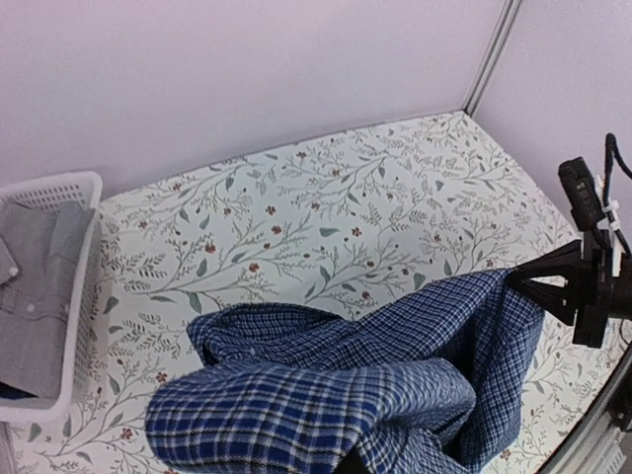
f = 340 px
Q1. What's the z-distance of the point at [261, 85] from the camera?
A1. 0.525 m

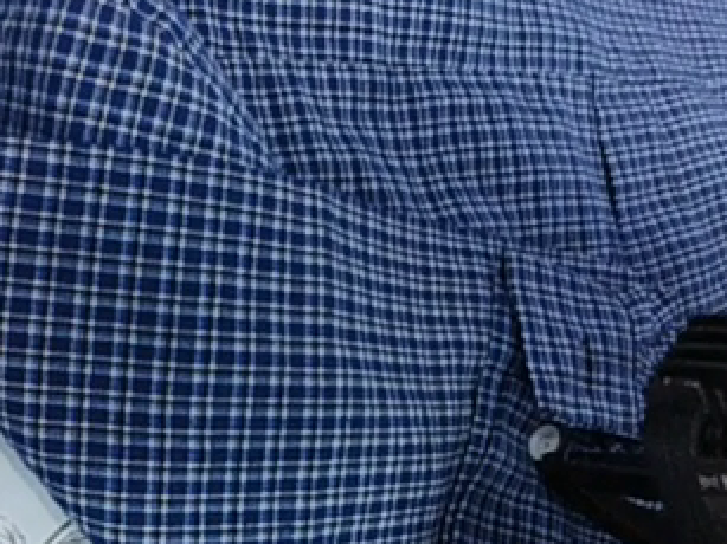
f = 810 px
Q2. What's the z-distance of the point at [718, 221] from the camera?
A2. 0.334 m

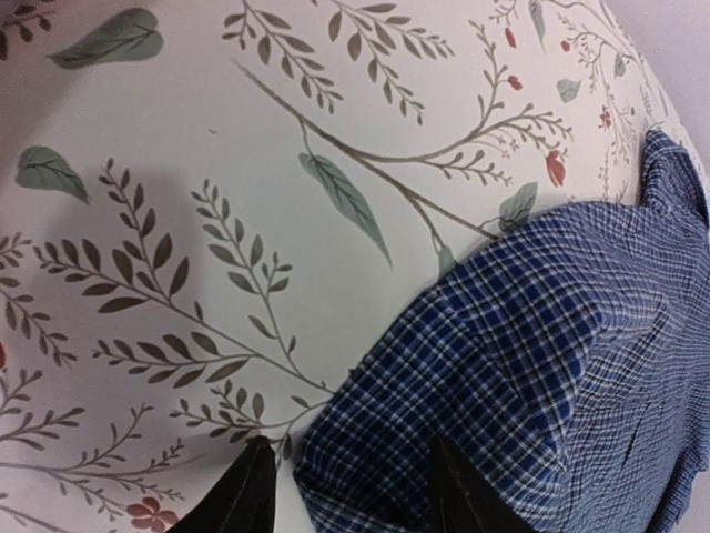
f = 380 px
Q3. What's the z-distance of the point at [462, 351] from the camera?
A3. 0.108 m

